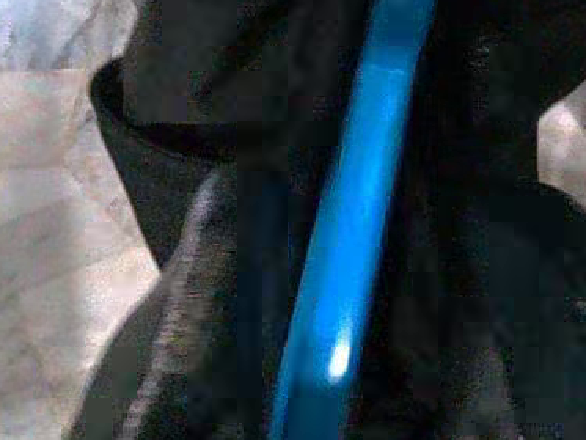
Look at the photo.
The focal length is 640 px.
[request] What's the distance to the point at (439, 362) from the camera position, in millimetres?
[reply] 113 millimetres
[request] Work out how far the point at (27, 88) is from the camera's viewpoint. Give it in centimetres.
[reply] 109.1 centimetres
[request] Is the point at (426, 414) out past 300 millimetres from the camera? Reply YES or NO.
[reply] NO
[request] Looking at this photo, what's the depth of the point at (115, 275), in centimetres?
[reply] 90.2 centimetres
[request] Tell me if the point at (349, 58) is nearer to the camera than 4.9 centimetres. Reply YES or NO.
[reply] NO
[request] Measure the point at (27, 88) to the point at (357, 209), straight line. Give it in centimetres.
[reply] 111.9 centimetres
